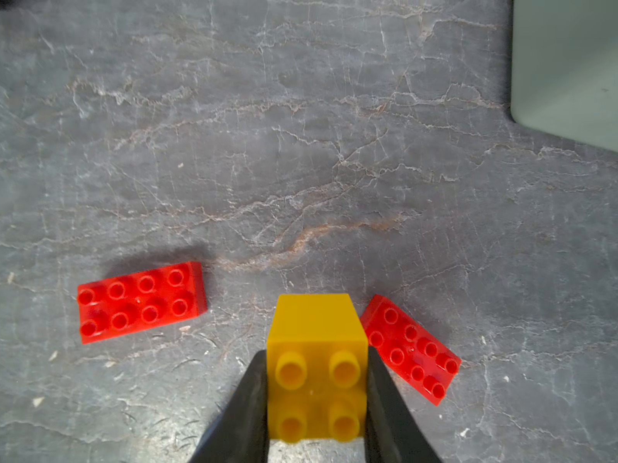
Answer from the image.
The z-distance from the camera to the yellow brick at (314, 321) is 9 cm.
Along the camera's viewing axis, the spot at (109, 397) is 17 cm out.
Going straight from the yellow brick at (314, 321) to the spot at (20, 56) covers 27 cm.
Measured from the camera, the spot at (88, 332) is 15 cm away.
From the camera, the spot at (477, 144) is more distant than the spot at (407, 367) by 4 cm.
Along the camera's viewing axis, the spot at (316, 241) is 19 cm out.
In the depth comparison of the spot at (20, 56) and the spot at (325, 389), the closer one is the spot at (325, 389).
